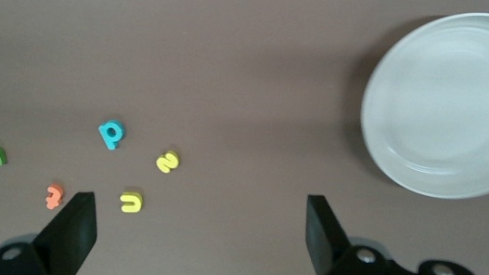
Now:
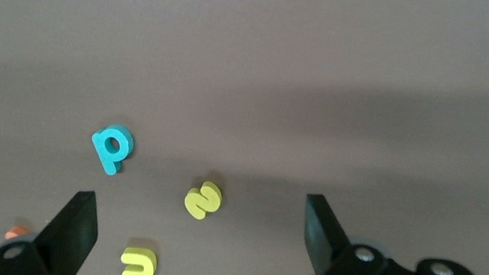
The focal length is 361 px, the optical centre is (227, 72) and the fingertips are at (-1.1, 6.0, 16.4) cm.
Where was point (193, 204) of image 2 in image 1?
[161, 164]
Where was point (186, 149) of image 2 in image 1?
[156, 132]
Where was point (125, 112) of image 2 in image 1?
[118, 112]
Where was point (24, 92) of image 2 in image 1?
[54, 102]
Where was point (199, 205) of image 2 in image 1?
[165, 165]
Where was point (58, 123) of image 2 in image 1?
[77, 120]
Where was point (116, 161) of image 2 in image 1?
[114, 141]
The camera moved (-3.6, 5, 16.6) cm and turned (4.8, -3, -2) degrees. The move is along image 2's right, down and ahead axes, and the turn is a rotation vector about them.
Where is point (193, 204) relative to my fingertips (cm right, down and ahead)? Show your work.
In image 1: (161, 164)
Lens distortion: small
With the camera's turn undone = (161, 164) rotated by (-4.8, 3, 2) degrees = (175, 194)
Parallax in x = 175 - 193 = -18 px
Pixels from centre = 175 - 227 = -52 px
Depth = (focal length * move right - pixels from centre * move ahead) / parallax = (361 * (-3.6) - (-52) * 16.6) / (-18) = (-1299.6 - (-863.2)) / (-18) = -436.4 / (-18) = 24.2 cm
Right of the camera ≈ -2.4 cm
Down from the camera ≈ 9.0 cm
From the fingertips = (right, down, depth) - fingertips = (-2.4, 9.0, 24.2) - (-1.1, 6.0, 16.4) = (-1.3, 3.0, 7.8) cm
Would closing now pinch that exact spot? no
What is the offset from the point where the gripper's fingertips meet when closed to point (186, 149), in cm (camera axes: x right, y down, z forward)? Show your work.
In image 1: (156, 132)
Lens distortion: small, but there's too little parallax to triangulate reliably
Depth ≈ 24.8 cm
Right of the camera = (x - centre x) * depth / focal length = (186 - 227) * 24.8 / 361 = -2.8 cm
Down from the camera = (y - centre y) * depth / focal length = (149 - 72) * 24.8 / 361 = 5.3 cm
From the fingertips = (right, down, depth) - fingertips = (-2.8, 5.3, 24.8) - (-1.1, 6.0, 16.4) = (-1.7, -0.7, 8.4) cm
Would closing now pinch that exact spot? no
